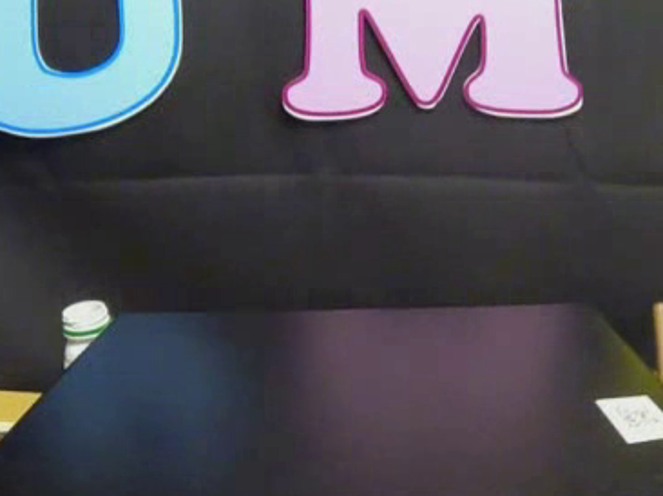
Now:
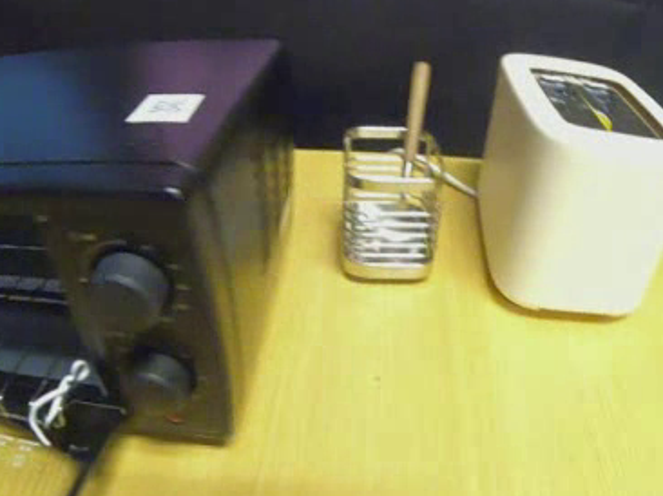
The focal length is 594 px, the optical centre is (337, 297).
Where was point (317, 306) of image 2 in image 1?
out of view
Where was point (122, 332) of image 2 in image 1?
out of view
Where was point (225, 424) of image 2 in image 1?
out of view
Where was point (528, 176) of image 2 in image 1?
out of view
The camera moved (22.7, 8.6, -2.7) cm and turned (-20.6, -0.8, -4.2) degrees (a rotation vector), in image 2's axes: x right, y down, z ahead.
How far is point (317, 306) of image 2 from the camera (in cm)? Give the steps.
Match in image 1: out of view, so can't triangulate
Depth ≈ 43.6 cm
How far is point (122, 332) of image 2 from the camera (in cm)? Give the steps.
Match in image 1: out of view, so can't triangulate
Depth ≈ 26.8 cm
